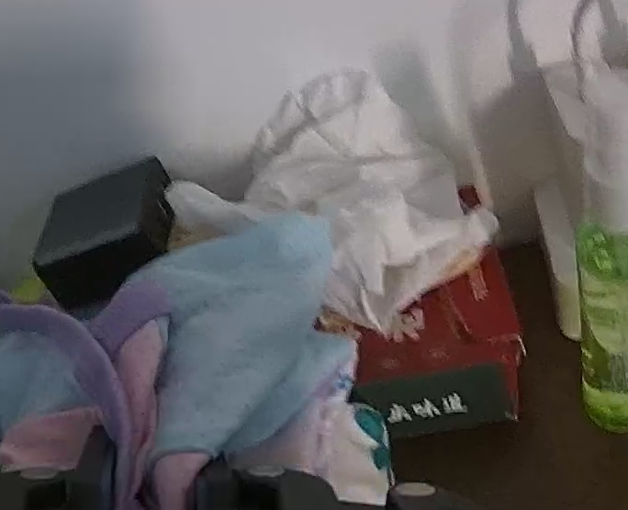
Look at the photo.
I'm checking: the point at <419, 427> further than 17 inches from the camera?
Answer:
no
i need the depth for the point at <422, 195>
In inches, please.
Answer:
10.5
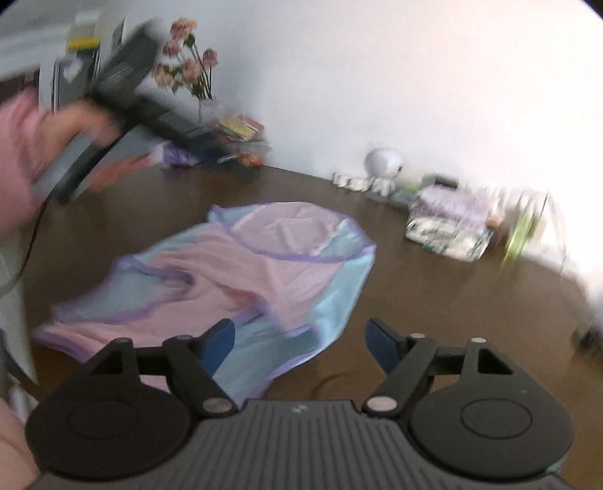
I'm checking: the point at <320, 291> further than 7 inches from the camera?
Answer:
yes
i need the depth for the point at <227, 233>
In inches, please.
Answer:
17.2
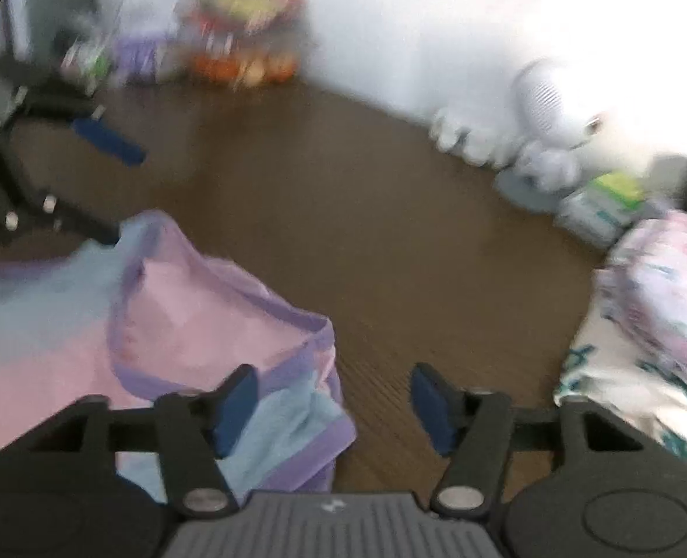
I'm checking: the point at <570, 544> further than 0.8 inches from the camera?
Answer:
yes
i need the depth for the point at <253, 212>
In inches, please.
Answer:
13.7
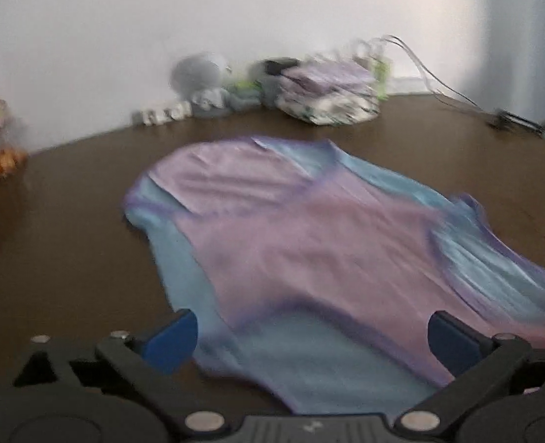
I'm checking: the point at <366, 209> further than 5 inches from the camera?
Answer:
yes
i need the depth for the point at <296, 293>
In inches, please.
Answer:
9.8
